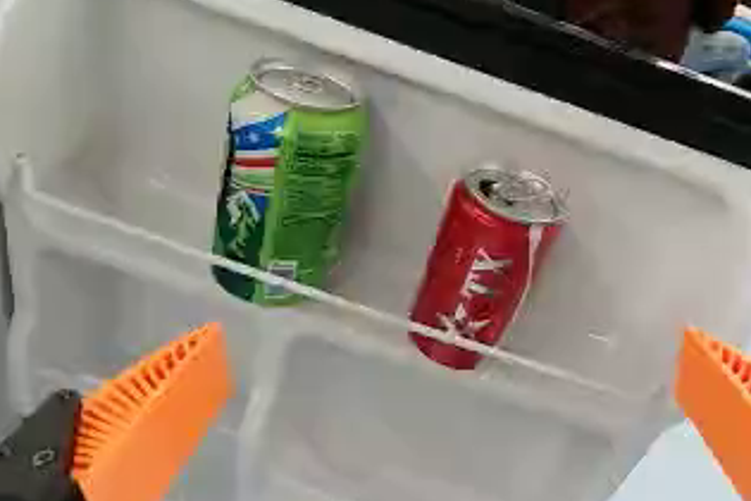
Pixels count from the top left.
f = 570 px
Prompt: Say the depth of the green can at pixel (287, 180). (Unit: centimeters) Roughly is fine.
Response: 25 centimeters.

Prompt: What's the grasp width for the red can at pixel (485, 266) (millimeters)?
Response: 49 millimeters.

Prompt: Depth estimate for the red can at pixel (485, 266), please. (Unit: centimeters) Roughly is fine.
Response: 27 centimeters.

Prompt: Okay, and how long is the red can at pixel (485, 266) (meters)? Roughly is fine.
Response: 0.11 meters.

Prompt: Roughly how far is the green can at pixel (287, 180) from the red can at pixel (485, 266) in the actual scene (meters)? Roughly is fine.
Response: 0.10 meters.

